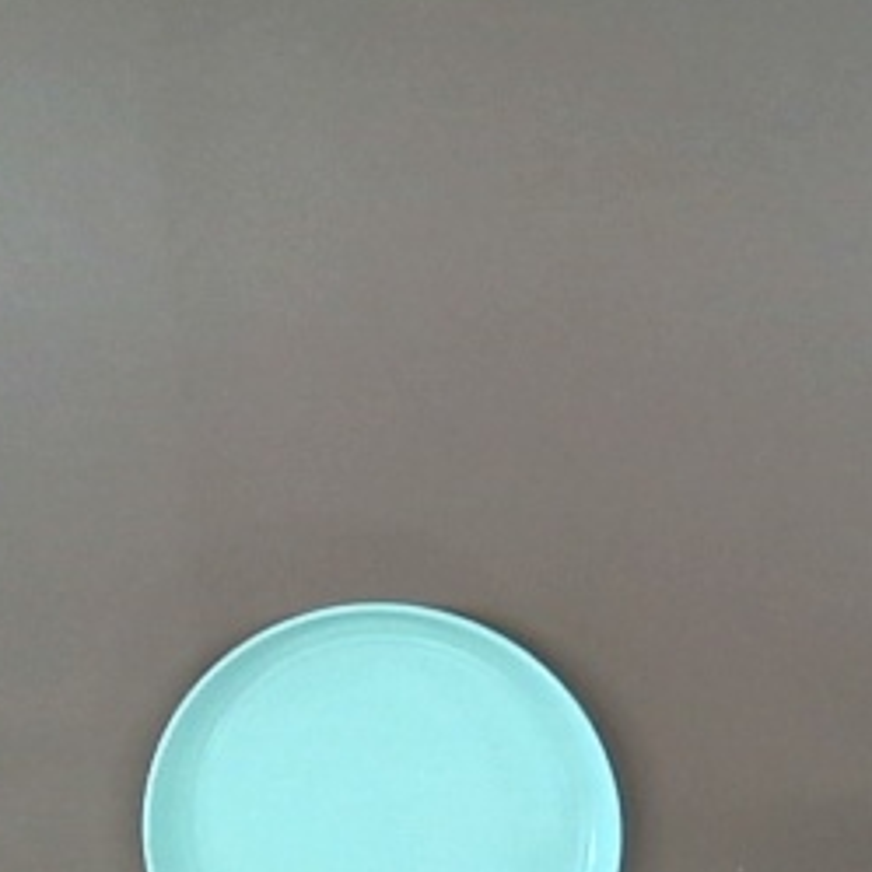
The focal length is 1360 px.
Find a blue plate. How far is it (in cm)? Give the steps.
Location: (376, 817)
Endpoints: (145, 831), (618, 831)
Apparent size = 618 - 145 = 473 px
Actual size ≈ 19.7 cm
Depth = focal length * actual size / apparent size = 1360 * 19.7 / 473 = 56.6 cm
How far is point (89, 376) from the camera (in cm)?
55.7
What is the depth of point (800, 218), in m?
0.535
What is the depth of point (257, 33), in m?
0.531
